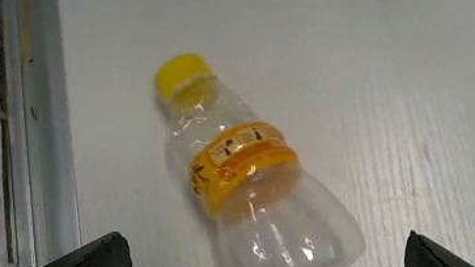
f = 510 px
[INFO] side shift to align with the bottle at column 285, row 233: 0.5 cm right
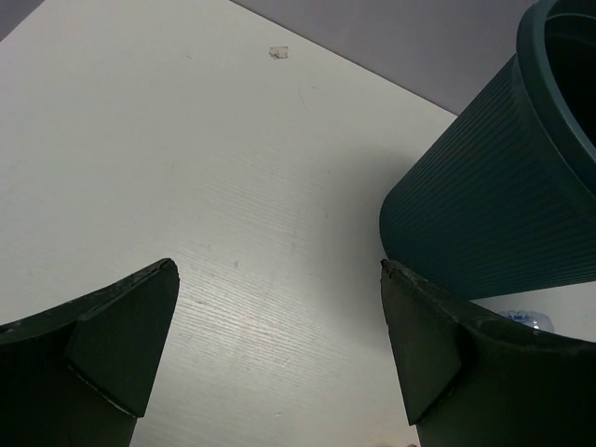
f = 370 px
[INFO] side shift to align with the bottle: 28.4 cm right
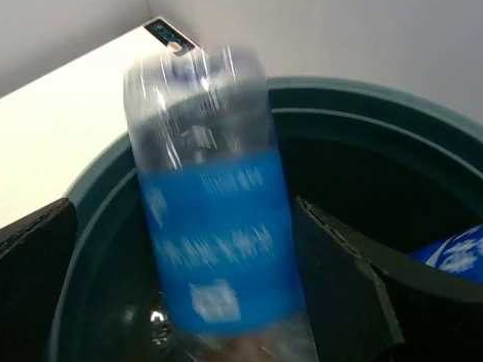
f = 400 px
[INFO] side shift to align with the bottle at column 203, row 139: 0.7 cm right
